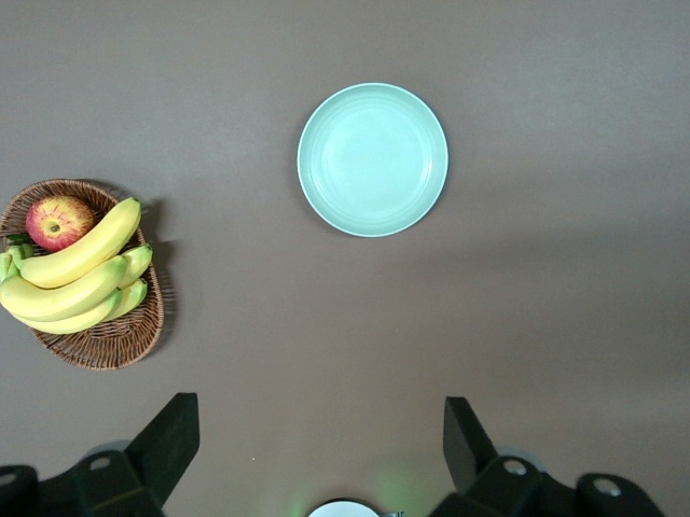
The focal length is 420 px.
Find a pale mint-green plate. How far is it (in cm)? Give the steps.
Pixel: (372, 159)
Opposite edges: (372, 83), (372, 237)
Size in pixels = 237 - 83 = 154 px
True size ~ 20.0 cm
Distance from the camera = focal length * true size / size in pixels = 420 * 20.0 / 154 = 54.5 cm
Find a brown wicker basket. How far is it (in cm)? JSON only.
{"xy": [102, 345], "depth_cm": 62.0}
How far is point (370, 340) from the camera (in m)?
0.638
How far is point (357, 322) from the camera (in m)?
0.631
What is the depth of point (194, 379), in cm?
65.3
